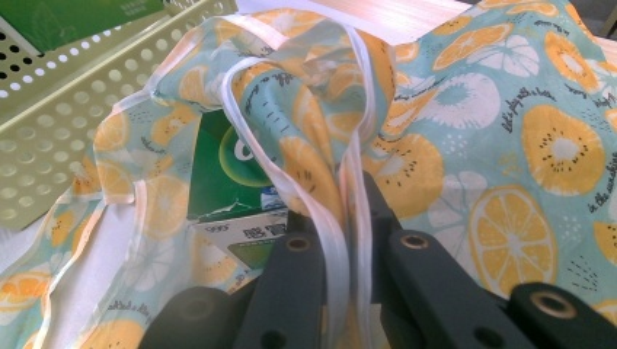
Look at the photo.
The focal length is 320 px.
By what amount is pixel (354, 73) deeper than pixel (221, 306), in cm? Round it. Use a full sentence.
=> The depth of pixel (354, 73) minus the depth of pixel (221, 306) comes out to 6 centimeters.
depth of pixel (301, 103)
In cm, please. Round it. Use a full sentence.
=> Pixel (301, 103) lies at roughly 10 centimeters from the camera.
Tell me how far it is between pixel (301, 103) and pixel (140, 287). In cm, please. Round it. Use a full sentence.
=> The 3D distance between pixel (301, 103) and pixel (140, 287) comes to 18 centimeters.
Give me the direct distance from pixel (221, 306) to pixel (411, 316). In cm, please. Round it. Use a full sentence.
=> The vector from pixel (221, 306) to pixel (411, 316) has a length of 4 centimeters.
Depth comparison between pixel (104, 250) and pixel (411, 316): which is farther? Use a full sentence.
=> Of pixel (104, 250) and pixel (411, 316), the one with the larger depth is pixel (104, 250).
